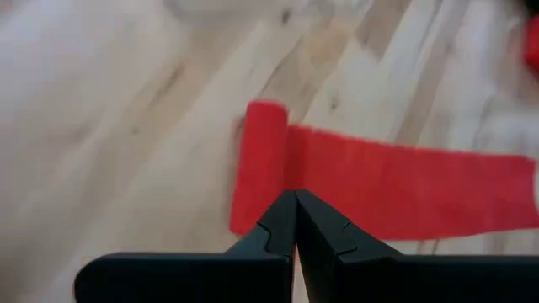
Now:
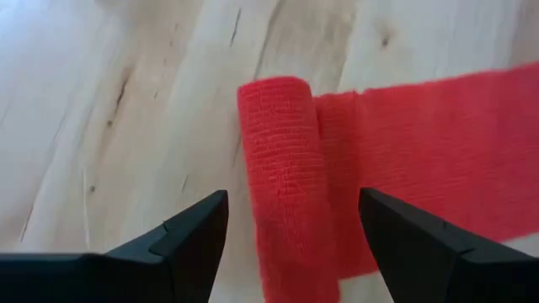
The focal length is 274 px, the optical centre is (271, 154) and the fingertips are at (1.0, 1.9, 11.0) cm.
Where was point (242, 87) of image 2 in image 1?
[251, 102]
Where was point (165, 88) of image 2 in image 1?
[202, 84]
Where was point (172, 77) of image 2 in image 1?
[208, 80]
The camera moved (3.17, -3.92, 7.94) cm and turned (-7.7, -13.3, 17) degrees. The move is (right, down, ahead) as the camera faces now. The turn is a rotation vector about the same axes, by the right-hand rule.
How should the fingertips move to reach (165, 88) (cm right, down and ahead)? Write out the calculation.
In image 1: (202, 84)
Lens distortion: small
Corrected for the turn = (202, 84) rotated by (7.7, 13.3, -17) degrees = (242, 62)
Disparity in x = 242 − 165 = 77 px
Pixels from centre = 242 − 271 = -29 px
Depth = (focal length × move right − pixels from centre × move ahead) / disparity = (274 × 3.17 − (-29) × 7.94) / 77 = (868.58 − (-230.26)) / 77 = 1098.84 / 77 = 14.3 cm
Right of the camera = (x − centre x) × depth / focal length = (165 − 271) × 14.3 / 274 = -5.5 cm
Down from the camera = (y − centre y) × depth / focal length = (88 − 154) × 14.3 / 274 = -3.4 cm
Offset = (right, down, depth) − fingertips = (-5.5, -3.4, 14.3) − (1.0, 1.9, 11.0) = (-6.5, -5.3, 3.3) cm
Between the fingers? no
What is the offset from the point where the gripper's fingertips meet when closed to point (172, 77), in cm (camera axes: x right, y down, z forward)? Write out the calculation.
In image 1: (208, 80)
Lens distortion: small
Corrected for the turn = (208, 80) rotated by (7.7, 13.3, -17) degrees = (246, 55)
Disparity in x = 246 − 172 = 74 px
Pixels from centre = 246 − 271 = -25 px
Depth = (focal length × move right − pixels from centre × move ahead) / disparity = (274 × 3.17 − (-25) × 7.94) / 74 = (868.58 − (-198.5)) / 74 = 1067.08 / 74 = 14.4 cm
Right of the camera = (x − centre x) × depth / focal length = (172 − 271) × 14.4 / 274 = -5.2 cm
Down from the camera = (y − centre y) × depth / focal length = (77 − 154) × 14.4 / 274 = -4.0 cm
Offset = (right, down, depth) − fingertips = (-5.2, -4.0, 14.4) − (1.0, 1.9, 11.0) = (-6.2, -5.9, 3.4) cm
Between the fingers? no
